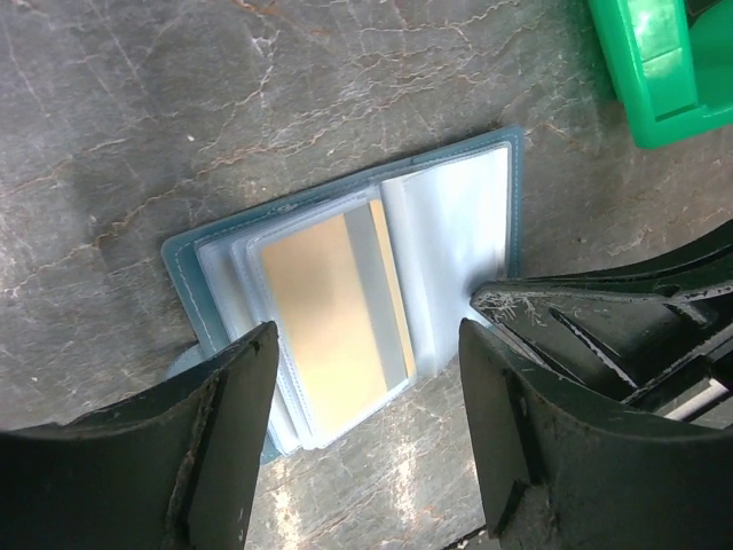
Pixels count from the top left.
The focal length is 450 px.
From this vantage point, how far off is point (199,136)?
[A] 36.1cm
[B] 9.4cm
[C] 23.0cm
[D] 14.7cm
[D] 14.7cm
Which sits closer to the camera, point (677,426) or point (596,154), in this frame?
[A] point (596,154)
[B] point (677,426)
[B] point (677,426)
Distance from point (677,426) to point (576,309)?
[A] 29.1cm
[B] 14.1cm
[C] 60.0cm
[B] 14.1cm
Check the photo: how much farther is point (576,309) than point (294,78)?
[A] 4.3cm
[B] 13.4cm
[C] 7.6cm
[A] 4.3cm
